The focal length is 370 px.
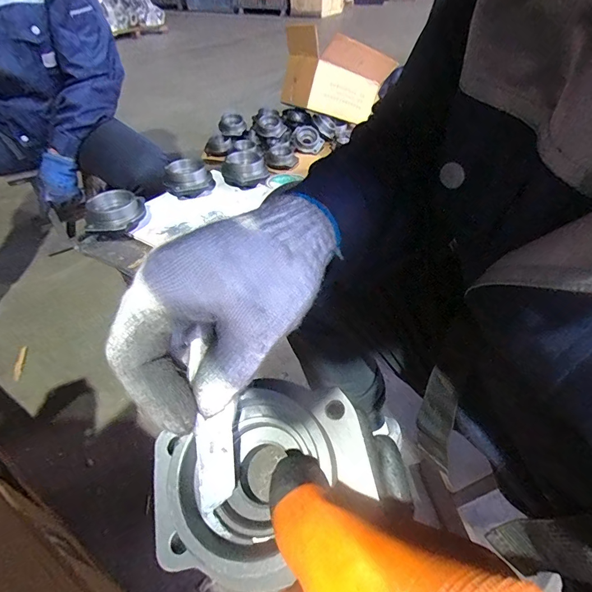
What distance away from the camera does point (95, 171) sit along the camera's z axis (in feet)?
3.636

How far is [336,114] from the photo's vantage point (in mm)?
1470

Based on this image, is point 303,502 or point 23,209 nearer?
point 303,502

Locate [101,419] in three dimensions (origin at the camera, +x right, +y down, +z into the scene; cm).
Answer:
(-36.8, 23.3, 70.0)

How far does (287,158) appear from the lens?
1.294m

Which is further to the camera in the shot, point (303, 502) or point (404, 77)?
point (404, 77)

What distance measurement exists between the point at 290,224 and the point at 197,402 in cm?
9.6

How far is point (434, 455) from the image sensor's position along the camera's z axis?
314 mm

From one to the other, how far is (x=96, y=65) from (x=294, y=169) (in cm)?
64.1

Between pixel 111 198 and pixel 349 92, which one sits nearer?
pixel 111 198

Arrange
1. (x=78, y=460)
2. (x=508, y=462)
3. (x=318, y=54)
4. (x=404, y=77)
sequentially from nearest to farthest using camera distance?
(x=508, y=462) < (x=404, y=77) < (x=78, y=460) < (x=318, y=54)

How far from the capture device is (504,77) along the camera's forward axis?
17.8 centimetres

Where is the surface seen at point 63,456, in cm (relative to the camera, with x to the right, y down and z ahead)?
(-39.6, 27.3, 62.9)

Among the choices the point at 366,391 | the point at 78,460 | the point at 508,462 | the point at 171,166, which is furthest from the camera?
the point at 171,166

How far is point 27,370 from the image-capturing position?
78.7 centimetres

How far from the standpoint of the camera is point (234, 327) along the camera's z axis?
0.163 metres

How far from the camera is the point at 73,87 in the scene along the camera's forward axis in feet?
2.862

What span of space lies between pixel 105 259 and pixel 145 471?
377 millimetres

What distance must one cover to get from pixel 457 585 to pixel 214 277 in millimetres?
142

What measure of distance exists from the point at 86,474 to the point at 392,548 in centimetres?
65.4

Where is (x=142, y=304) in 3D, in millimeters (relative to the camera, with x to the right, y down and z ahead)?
(-64, 3, 154)

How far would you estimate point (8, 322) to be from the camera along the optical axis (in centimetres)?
90.9

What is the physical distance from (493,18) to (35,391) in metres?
0.895
